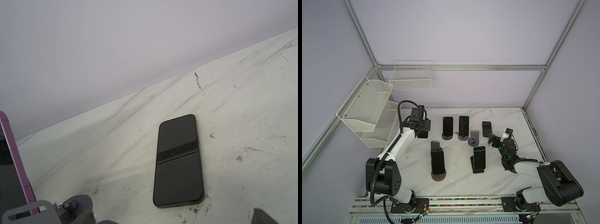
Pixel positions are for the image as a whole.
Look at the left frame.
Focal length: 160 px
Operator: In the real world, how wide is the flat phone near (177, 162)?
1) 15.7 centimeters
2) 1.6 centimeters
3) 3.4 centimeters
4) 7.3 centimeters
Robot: 4
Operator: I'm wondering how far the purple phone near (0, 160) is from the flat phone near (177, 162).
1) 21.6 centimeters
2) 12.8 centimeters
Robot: 1
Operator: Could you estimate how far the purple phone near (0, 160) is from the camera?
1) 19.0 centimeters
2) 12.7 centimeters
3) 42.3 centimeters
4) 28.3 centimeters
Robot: 1
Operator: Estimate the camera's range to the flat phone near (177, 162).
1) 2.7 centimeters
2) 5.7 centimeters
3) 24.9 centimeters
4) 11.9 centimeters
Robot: 3
